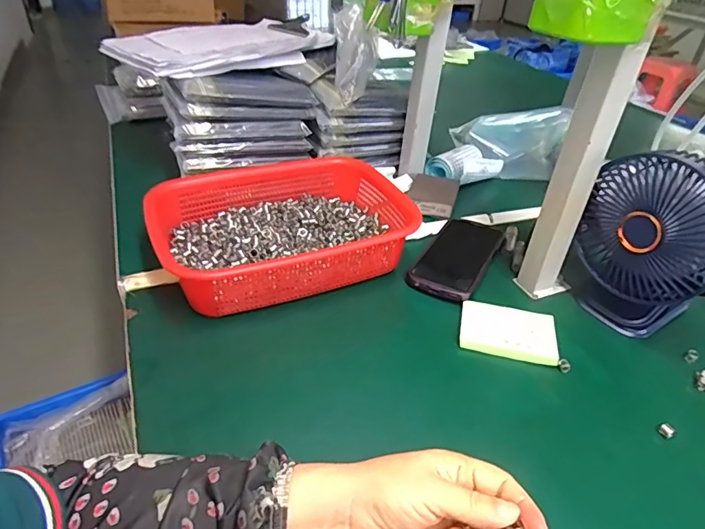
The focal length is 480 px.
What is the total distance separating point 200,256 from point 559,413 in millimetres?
394

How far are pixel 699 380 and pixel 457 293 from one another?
246 mm

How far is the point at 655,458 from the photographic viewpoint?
398 millimetres

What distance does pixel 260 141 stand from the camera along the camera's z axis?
2.255 feet

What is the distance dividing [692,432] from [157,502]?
440 mm

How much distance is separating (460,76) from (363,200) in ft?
4.027

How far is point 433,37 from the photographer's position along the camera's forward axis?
63.7 centimetres

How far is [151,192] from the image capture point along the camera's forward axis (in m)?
0.547

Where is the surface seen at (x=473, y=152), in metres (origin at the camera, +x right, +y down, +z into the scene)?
(0.207, -0.191, 0.811)

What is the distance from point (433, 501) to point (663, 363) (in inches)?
13.86

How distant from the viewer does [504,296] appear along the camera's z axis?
0.548 m

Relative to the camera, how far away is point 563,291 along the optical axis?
57.4cm

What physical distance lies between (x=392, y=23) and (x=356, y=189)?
0.689ft

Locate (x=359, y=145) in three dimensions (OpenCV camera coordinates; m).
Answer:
(0.011, -0.186, 0.742)

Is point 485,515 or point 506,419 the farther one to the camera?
point 506,419

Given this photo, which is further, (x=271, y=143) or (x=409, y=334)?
(x=271, y=143)

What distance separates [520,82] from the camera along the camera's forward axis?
5.556ft

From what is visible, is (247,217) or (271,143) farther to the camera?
(271,143)

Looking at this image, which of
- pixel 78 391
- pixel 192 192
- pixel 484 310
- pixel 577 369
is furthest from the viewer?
pixel 78 391

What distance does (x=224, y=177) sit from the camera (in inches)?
23.83

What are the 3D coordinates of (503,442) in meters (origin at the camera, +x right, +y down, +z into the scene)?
(0.129, 0.152, 0.407)

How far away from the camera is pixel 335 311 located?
51.7 centimetres

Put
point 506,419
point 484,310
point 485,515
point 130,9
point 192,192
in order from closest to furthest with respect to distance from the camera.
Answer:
1. point 485,515
2. point 506,419
3. point 484,310
4. point 192,192
5. point 130,9
